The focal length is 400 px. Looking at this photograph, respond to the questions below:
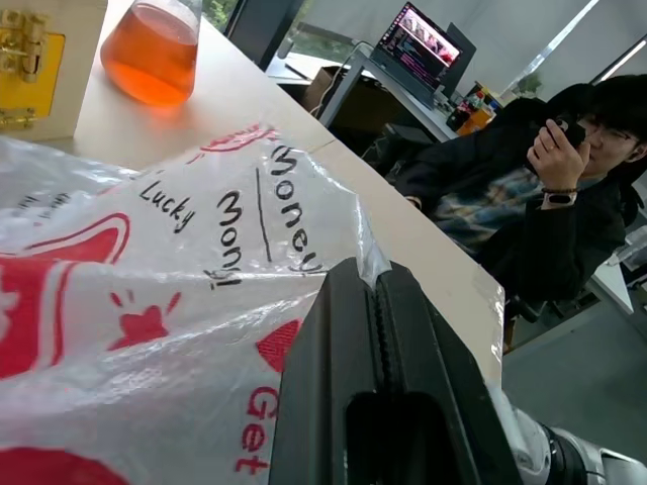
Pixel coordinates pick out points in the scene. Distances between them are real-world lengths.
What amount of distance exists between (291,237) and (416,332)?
60 mm

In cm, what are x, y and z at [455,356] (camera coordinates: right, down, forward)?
(2.2, 1.9, 6.7)

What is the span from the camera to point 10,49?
0.22 m

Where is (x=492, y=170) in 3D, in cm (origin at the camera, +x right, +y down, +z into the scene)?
(48.3, -21.4, 113.6)

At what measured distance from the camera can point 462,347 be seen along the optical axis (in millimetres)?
69

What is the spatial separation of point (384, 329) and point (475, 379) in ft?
0.06

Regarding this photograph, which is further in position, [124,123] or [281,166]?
[124,123]

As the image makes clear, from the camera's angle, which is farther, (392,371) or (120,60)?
(120,60)

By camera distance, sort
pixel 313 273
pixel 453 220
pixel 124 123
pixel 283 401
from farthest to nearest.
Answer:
pixel 453 220
pixel 124 123
pixel 313 273
pixel 283 401

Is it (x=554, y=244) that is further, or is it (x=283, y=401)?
(x=554, y=244)

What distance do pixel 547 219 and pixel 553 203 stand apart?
3.9 cm

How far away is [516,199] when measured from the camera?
1.09 metres

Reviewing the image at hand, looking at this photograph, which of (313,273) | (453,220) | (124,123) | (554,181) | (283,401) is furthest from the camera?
(453,220)

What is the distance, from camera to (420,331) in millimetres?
69

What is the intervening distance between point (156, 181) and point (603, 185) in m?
1.05

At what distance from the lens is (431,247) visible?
548mm

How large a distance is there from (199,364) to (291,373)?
0.158ft

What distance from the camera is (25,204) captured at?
21.5 cm

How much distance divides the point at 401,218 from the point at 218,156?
0.43 metres

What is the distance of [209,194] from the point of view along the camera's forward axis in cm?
14.1

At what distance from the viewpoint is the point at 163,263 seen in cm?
13.1

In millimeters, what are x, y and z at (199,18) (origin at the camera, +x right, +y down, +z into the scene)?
(-116, -211, 366)

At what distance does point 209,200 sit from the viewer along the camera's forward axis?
0.458 feet
